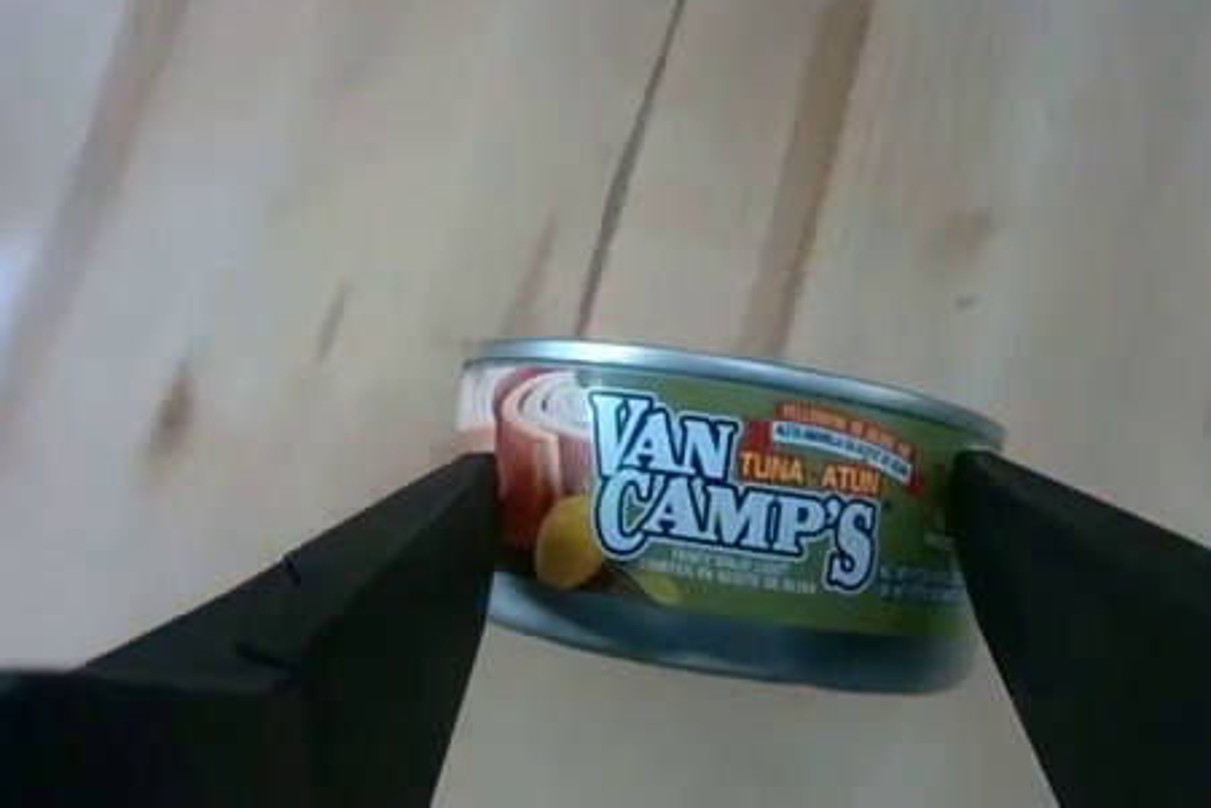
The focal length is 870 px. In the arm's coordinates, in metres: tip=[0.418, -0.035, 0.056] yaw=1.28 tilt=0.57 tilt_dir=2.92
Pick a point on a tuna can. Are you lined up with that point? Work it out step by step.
Tuna can: pixel (726, 514)
Where the gripper would land: (732, 484)
Offset right in the picture ≈ -0.001 m
Offset up in the picture ≈ -0.003 m
Picture right, in the arm's axes = (cos(yaw), sin(yaw)) = (cos(1.28), sin(1.28)) = (0.287, 0.958)
Picture up, in the arm's axes = (-sin(yaw), cos(yaw)) = (-0.958, 0.287)
Move = offset right × picture right + offset up × picture up = -0.001 × (0.287, 0.958) + (-0.003) × (-0.958, 0.287) = (0.003, -0.002) m
Target = tip + move = (0.418, -0.035) + (0.003, -0.002) = (0.421, -0.037) m
Length of the move = √(0.003² + (-0.002)²) = 0.004 m
Lined up (within 0.02 m)? 0.004 < 0.02, so yes
